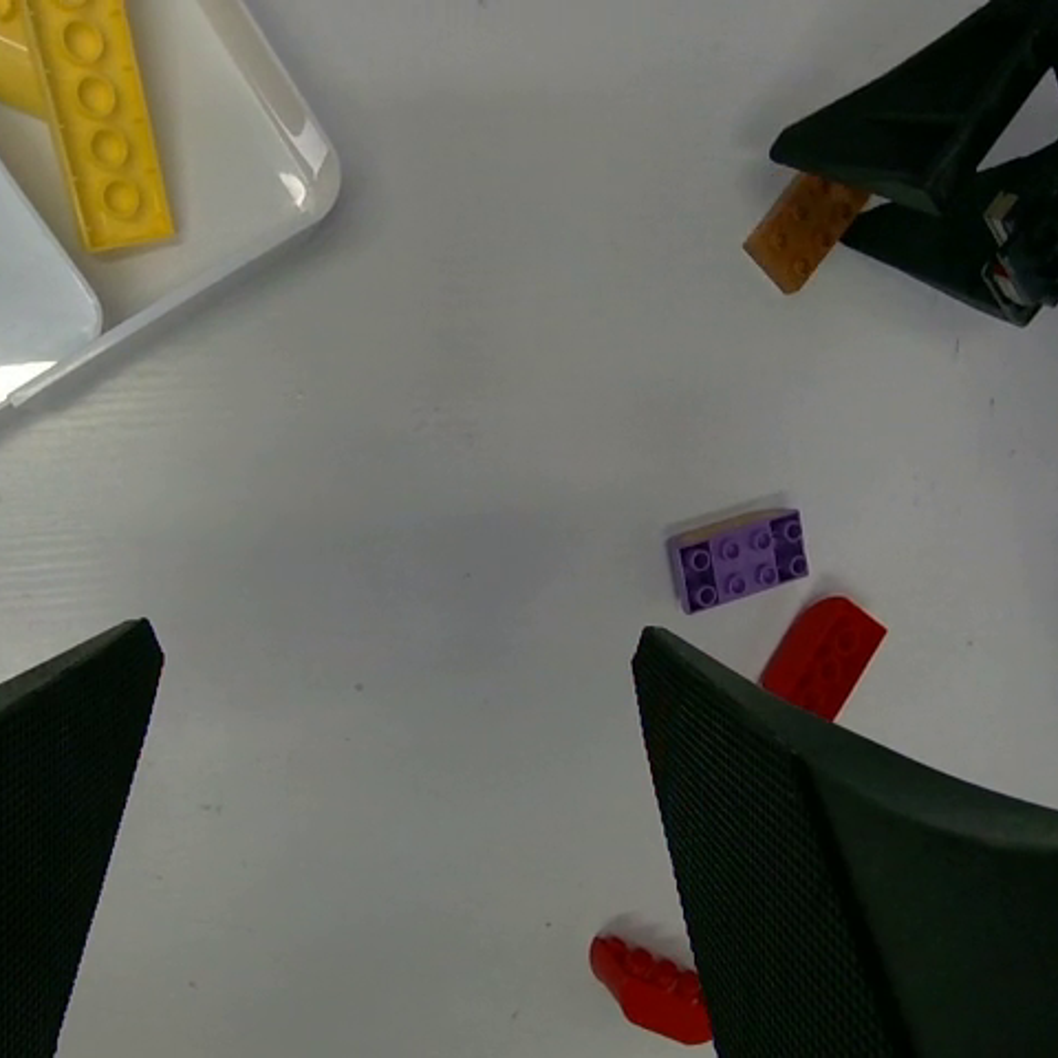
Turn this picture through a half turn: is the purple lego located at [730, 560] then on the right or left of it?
left
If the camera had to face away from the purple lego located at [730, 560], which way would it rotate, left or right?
left
